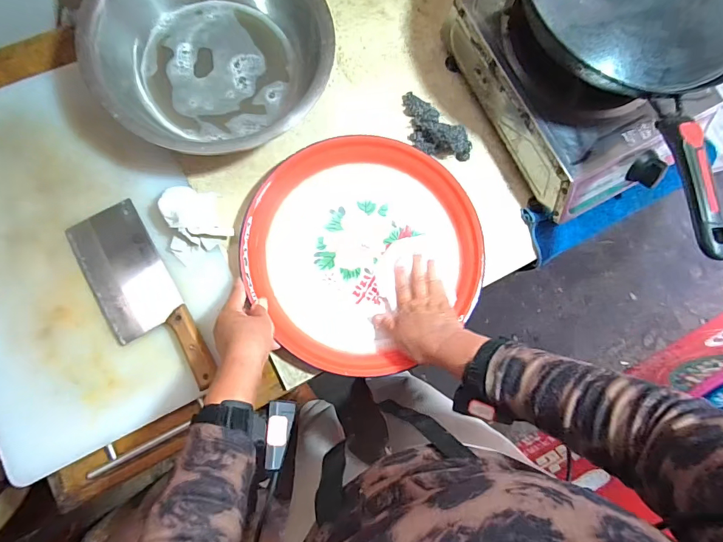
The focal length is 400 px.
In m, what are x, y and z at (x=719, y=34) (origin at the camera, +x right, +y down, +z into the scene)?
(0.424, -0.280, 0.473)

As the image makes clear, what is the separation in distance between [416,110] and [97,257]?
1.723ft

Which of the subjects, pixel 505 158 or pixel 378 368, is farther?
pixel 505 158

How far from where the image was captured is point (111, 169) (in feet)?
1.959

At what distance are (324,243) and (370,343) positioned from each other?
162mm

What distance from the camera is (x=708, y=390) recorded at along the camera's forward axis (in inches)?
45.62

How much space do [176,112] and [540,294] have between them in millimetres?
1299

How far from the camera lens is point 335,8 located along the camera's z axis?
0.673 m

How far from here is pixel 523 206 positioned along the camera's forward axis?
25.15 inches

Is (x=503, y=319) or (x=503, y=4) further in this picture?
(x=503, y=319)

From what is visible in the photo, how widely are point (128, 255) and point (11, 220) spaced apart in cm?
16.8

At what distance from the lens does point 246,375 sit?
427 mm

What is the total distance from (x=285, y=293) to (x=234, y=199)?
16.5cm

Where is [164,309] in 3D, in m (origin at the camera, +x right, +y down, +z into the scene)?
(-0.278, 0.054, 0.562)

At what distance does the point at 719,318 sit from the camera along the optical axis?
4.769ft

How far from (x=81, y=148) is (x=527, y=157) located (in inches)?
26.10

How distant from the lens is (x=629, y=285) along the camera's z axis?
4.801 ft

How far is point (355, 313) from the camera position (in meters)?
0.586

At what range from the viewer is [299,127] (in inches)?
24.87

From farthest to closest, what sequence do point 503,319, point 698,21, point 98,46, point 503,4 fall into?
point 503,319 > point 503,4 > point 98,46 > point 698,21

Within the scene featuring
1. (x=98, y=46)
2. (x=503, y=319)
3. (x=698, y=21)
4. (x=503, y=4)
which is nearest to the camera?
(x=698, y=21)

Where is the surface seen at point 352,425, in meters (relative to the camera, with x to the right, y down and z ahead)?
(-0.028, 0.463, 1.193)
